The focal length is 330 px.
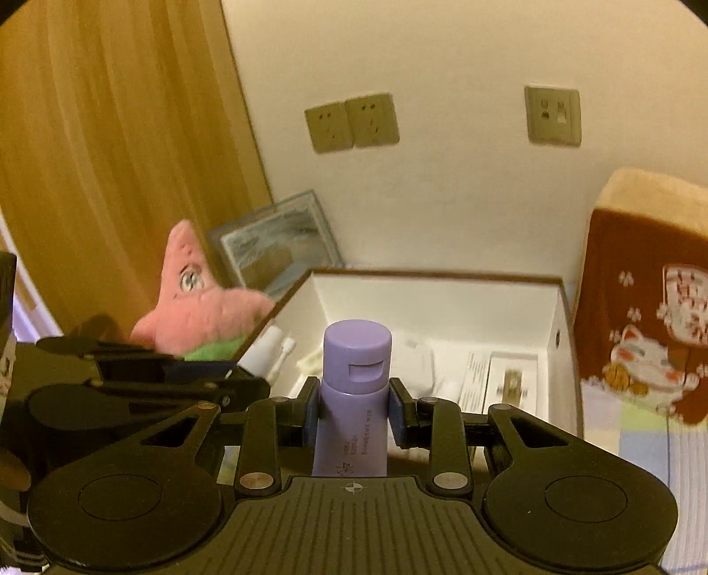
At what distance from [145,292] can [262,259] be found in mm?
223

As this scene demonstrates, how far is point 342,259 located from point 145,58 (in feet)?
1.84

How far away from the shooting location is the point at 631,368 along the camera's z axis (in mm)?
272

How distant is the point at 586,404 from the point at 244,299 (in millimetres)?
496

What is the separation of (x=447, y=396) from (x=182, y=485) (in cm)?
32.7

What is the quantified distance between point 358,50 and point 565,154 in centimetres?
36.3

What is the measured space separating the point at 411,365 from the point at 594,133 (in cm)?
42.9

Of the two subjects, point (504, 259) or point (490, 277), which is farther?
point (504, 259)

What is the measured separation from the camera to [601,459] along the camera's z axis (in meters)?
0.05

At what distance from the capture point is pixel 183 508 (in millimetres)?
44

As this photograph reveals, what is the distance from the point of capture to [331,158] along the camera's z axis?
0.57 metres

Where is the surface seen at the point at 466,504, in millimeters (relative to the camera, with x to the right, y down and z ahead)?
(21, 36, 50)

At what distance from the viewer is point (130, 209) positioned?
15.77 inches

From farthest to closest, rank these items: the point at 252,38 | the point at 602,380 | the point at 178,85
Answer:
the point at 252,38
the point at 178,85
the point at 602,380

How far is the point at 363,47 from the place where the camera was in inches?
16.35

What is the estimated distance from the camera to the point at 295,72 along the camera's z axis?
0.48 m

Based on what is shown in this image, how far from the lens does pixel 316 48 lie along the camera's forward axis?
0.44 metres

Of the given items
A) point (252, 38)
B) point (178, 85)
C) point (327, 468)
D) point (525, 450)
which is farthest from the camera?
point (252, 38)

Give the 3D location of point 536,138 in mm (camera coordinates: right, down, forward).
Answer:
(271, -247, 390)

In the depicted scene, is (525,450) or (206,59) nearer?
(525,450)

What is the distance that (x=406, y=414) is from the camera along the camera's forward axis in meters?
0.10

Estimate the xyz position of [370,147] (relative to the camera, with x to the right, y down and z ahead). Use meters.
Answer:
(0.029, -0.272, 0.522)

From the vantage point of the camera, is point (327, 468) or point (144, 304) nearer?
point (327, 468)
